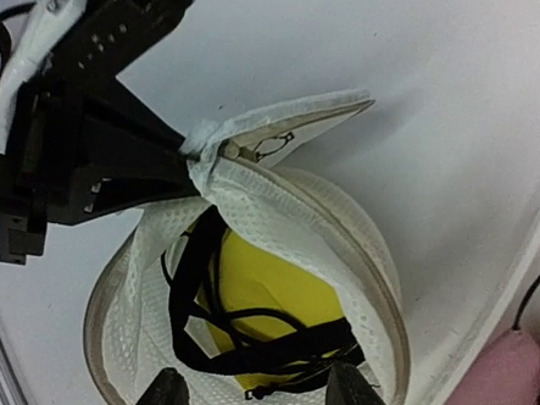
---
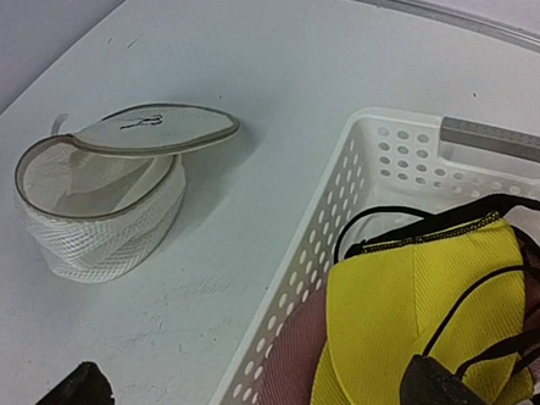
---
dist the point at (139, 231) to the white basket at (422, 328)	23 centimeters.
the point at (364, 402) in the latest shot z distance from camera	20 centimeters.
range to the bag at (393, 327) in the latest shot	23 centimeters.
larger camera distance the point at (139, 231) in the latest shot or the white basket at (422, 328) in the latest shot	The point at (139, 231) in the latest shot.
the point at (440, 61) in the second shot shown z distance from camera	40 centimeters.
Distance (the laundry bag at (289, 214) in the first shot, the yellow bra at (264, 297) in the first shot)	10 centimeters.
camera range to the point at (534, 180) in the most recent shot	25 centimeters.
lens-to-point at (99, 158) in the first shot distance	16 centimeters.
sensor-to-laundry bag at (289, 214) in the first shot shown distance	18 centimeters.
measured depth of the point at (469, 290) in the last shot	21 centimeters.
